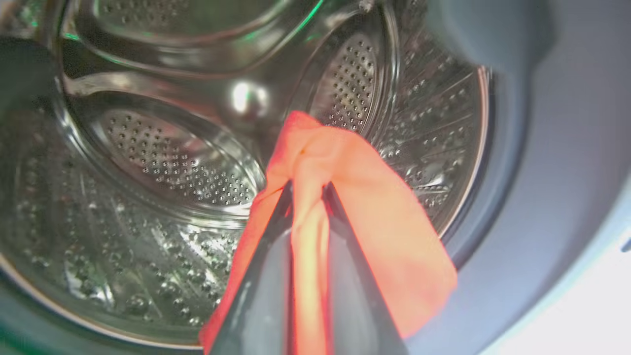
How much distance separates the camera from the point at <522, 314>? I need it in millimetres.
163 millimetres
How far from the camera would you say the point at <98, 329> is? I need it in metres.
0.160 metres
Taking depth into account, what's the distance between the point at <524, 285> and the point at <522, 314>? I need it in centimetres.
2.0 centimetres
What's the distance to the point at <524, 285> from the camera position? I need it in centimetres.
16.4 centimetres
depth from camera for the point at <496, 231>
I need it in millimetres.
185 millimetres
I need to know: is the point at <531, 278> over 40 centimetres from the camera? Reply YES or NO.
NO
